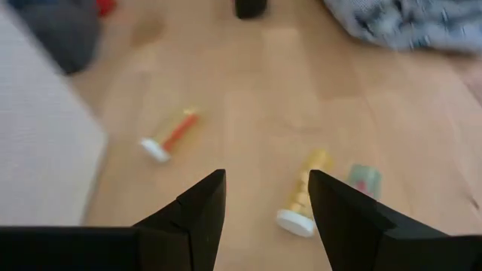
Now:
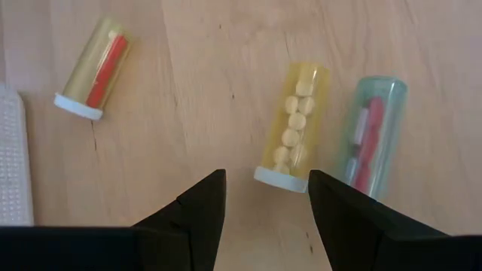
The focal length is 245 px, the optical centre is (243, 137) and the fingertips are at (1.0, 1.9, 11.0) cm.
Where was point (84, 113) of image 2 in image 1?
[158, 154]
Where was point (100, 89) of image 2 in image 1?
[172, 143]
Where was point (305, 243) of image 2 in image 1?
out of view
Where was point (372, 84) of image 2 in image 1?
[359, 169]
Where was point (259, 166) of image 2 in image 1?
[281, 209]
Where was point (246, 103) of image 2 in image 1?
[274, 172]
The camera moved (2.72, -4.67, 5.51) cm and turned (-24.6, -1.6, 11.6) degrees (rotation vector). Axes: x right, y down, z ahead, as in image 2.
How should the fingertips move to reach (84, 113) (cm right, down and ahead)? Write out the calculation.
Match in image 1: (158, 154)
Lens distortion: small
With the camera's turn undone = (158, 154) rotated by (24.6, 1.6, -11.6) degrees = (156, 63)
Parallax in x = 156 − 84 = 72 px
Pixels from centre = 156 − 243 = -87 px
Depth = (focal length × move right − pixels from centre × move ahead) / parallax = (245 × 2.72 − (-87) × 5.51) / 72 = (666.4 − (-479.37)) / 72 = 1145.77 / 72 = 15.9 cm
Right of the camera ≈ -10.5 cm
Down from the camera ≈ -1.6 cm
Offset = (right, down, depth) − fingertips = (-10.5, -1.6, 15.9) − (1.0, 1.9, 11.0) = (-11.5, -3.5, 4.9) cm
Between the fingers? no
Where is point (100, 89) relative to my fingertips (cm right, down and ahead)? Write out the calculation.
Match in image 1: (172, 143)
Lens distortion: small
With the camera's turn undone = (172, 143) rotated by (24.6, 1.6, -11.6) degrees = (166, 48)
Parallax in x = 166 − 100 = 66 px
Pixels from centre = 166 − 243 = -77 px
Depth = (focal length × move right − pixels from centre × move ahead) / parallax = (245 × 2.72 − (-77) × 5.51) / 66 = (666.4 − (-424.27)) / 66 = 1090.67 / 66 = 16.5 cm
Right of the camera = (x − centre x) × depth / focal length = (100 − 243) × 16.5 / 245 = -9.6 cm
Down from the camera = (y − centre y) × depth / focal length = (89 − 137) × 16.5 / 245 = -3.2 cm
Offset = (right, down, depth) − fingertips = (-9.6, -3.2, 16.5) − (1.0, 1.9, 11.0) = (-10.6, -5.1, 5.5) cm
Between the fingers? no
